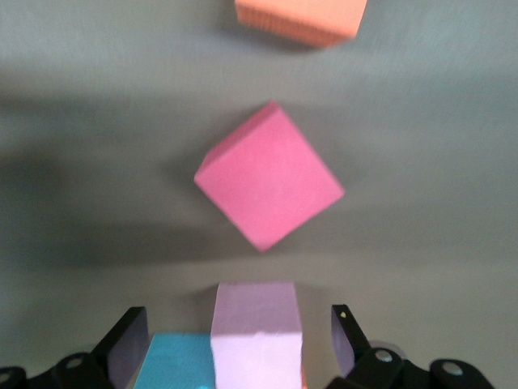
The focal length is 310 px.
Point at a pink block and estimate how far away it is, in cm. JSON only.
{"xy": [265, 176], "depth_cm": 17.1}
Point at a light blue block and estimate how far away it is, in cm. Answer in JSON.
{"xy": [179, 362], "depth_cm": 24.7}
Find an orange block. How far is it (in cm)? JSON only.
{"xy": [320, 23], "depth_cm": 14.7}
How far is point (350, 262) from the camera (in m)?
0.26
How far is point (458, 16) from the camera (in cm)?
19.9
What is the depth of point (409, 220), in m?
0.25
